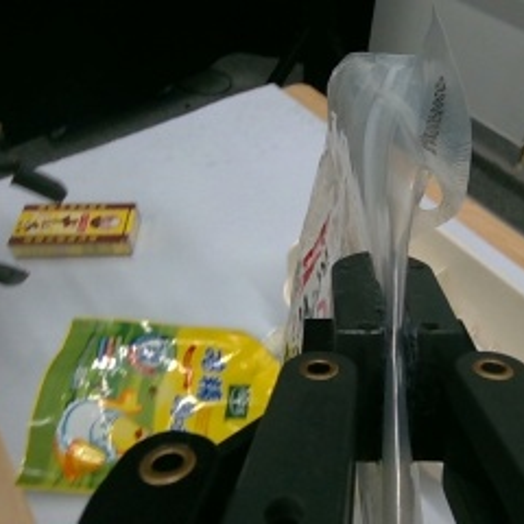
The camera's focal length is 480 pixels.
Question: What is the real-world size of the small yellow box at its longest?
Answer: 12.6 cm

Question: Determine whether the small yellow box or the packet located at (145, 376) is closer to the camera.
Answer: the packet

